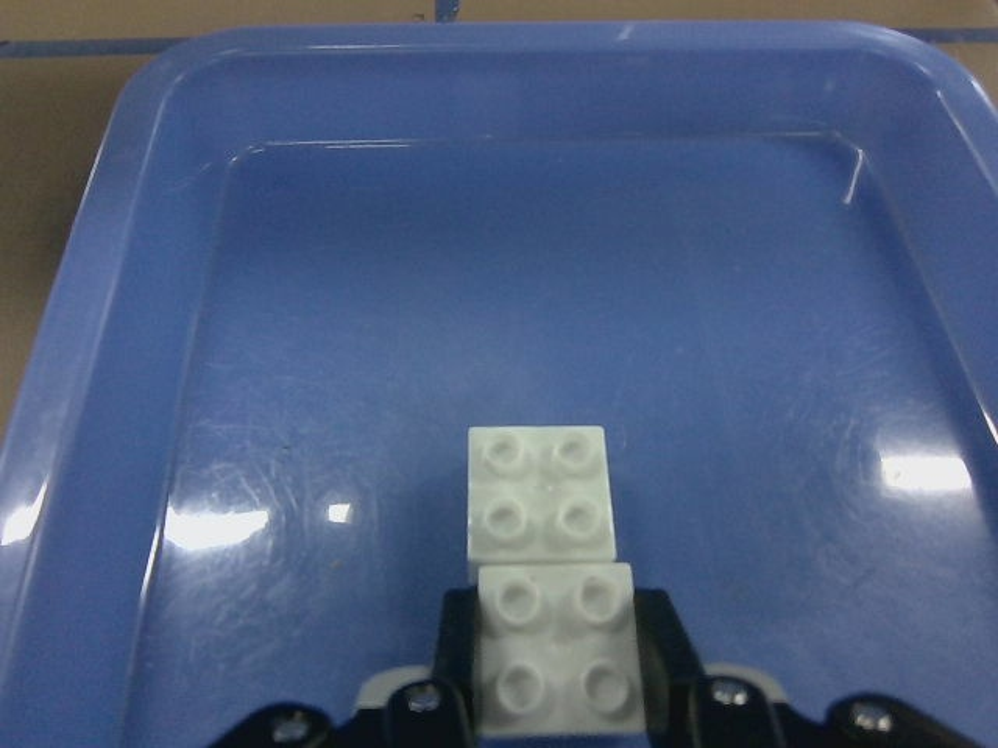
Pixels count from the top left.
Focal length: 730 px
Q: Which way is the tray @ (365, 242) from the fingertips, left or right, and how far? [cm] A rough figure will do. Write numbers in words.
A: Five centimetres left.
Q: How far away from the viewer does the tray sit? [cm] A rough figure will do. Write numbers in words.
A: Twenty-three centimetres.
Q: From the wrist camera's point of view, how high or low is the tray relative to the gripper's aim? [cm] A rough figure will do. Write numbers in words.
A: Nine centimetres up.
